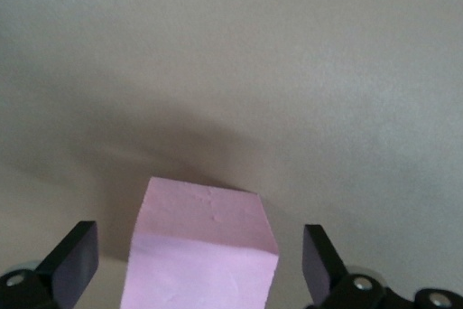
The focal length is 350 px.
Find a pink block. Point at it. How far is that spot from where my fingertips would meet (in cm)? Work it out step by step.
Where the fingertips would meet: at (201, 242), depth: about 16.4 cm
Pink block: at (203, 261), depth: about 15.0 cm
Forward = object depth - fingertip depth = 15.0 - 16.4 = -1.4 cm
Right of the fingertips: about 0.2 cm
Down from the fingertips: about 0.3 cm
Distance = sqrt(forward^2 + right^2 + down^2) = sqrt((-1.4)^2 + 0.2^2 + 0.3^2) = 1.4 cm
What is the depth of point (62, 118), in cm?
19.3
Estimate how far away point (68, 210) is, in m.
0.204
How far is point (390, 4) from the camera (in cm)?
19.0
